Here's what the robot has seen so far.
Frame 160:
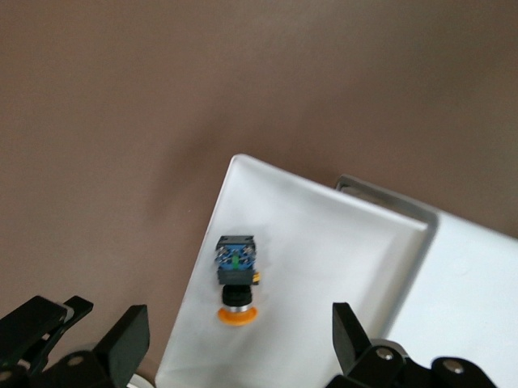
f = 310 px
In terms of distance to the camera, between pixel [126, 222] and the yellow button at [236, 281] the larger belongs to pixel [126, 222].
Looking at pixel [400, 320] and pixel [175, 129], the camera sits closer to pixel [400, 320].
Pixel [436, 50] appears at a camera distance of 0.480m.
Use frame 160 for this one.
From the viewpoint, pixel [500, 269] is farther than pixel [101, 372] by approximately 0.184m.
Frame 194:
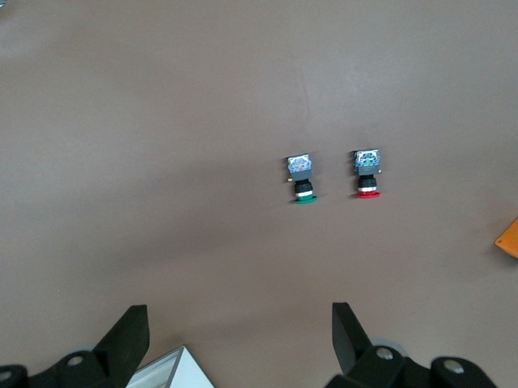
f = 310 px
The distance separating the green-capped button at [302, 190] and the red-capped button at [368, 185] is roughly 0.106m.
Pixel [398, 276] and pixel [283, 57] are 0.424m apart.
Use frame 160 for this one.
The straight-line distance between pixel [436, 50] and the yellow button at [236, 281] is 0.471m.
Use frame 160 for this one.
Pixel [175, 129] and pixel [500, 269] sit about 0.449m from each other.
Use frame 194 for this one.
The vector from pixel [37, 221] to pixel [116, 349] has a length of 0.558m.
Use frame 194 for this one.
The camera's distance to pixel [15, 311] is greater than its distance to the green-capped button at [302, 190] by 0.091m.
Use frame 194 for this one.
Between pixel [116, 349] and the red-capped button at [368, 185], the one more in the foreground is pixel [116, 349].
